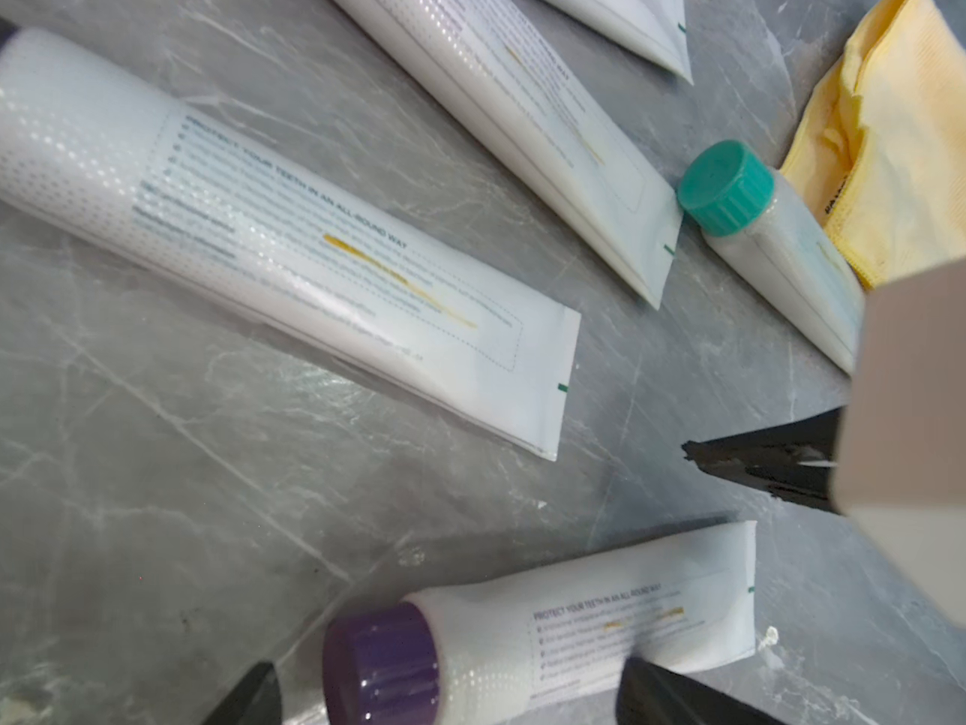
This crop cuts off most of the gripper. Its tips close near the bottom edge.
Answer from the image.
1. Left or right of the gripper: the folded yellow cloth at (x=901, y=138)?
Right.
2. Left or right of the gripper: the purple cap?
Left.
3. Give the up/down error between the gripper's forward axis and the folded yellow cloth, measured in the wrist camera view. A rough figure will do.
8 centimetres up.
